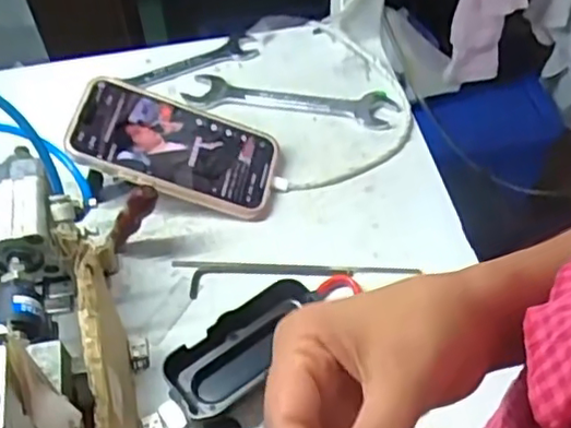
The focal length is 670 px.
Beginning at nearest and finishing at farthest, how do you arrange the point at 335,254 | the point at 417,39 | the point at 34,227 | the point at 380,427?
the point at 380,427 < the point at 34,227 < the point at 335,254 < the point at 417,39

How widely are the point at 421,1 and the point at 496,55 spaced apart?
225 mm

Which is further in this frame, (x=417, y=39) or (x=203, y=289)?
(x=417, y=39)

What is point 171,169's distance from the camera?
0.50 m

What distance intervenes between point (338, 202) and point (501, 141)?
2.090 feet

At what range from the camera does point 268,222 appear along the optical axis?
50.6 centimetres

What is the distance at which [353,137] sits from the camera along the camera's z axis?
562 mm

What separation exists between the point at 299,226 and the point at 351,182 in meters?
0.06

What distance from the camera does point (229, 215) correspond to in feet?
1.66

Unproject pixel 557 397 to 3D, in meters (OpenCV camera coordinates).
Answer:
(0.101, 0.068, 0.240)

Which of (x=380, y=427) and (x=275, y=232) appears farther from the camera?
(x=275, y=232)

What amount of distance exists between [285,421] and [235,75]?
1.454ft

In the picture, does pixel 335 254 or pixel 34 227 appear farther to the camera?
pixel 335 254

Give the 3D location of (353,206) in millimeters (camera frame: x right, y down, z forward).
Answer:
(52, -5, 514)

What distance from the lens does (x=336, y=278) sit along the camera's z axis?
1.530 ft

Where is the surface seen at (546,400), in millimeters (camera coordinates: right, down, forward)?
(98, 70, 244)

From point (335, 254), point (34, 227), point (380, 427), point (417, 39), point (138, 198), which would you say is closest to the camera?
point (380, 427)

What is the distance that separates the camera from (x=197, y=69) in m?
0.62

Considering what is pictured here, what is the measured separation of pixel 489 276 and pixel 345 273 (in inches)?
7.57

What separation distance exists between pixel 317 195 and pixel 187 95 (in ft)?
0.53

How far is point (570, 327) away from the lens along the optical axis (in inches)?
9.59

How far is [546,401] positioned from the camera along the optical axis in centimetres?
24.3

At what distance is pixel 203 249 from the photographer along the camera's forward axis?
1.634ft
